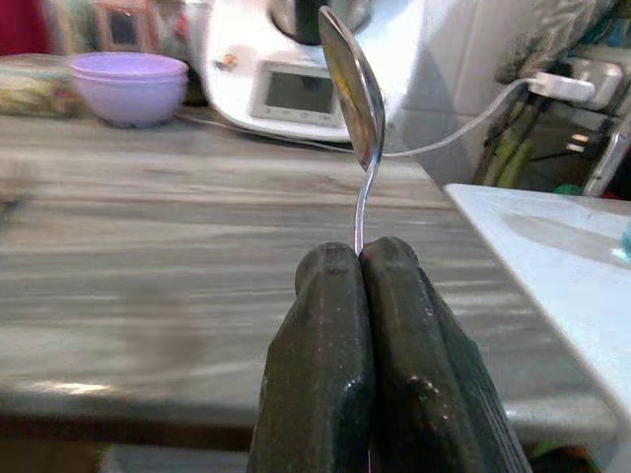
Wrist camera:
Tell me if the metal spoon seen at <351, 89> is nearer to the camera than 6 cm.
No.
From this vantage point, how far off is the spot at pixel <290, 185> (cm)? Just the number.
41.1
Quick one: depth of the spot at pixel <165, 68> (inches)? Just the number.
22.6
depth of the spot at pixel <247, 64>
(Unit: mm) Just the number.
540
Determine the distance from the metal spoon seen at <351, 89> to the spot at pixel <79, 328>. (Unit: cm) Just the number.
18.1
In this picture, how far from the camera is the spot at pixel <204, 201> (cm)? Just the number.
35.4
